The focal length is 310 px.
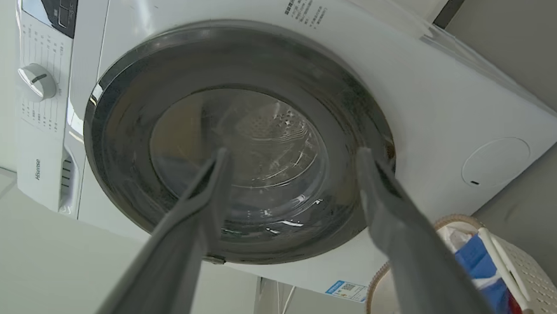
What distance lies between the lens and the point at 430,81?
0.428 meters

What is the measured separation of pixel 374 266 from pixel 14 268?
4.244ft

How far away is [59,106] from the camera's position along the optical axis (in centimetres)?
49.6

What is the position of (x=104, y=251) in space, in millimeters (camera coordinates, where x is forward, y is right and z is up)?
(1357, -732, -395)

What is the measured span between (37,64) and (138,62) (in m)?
0.194

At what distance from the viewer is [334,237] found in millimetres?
594

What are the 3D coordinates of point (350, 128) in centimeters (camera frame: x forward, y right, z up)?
(44.0, 10.1, 4.1)

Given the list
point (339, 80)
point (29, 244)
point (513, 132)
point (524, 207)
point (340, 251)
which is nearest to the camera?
point (339, 80)

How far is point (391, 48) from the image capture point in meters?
0.400

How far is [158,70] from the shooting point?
39.9 cm

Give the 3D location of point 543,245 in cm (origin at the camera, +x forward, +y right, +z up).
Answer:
(48.8, 43.0, -14.4)

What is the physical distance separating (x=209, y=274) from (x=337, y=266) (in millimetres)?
929

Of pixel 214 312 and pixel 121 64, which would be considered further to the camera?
pixel 214 312

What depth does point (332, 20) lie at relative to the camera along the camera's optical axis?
38.2cm

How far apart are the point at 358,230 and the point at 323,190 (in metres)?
0.099

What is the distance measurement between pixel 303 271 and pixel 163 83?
51.9cm

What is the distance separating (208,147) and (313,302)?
0.822m

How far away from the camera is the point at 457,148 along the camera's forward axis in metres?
0.500

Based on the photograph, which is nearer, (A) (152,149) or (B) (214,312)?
(A) (152,149)

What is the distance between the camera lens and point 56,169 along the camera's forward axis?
1.892 ft

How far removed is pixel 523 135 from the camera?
482 millimetres

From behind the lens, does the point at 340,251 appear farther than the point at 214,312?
No

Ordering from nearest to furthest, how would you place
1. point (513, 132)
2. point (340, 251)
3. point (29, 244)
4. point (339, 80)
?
point (339, 80) → point (513, 132) → point (340, 251) → point (29, 244)
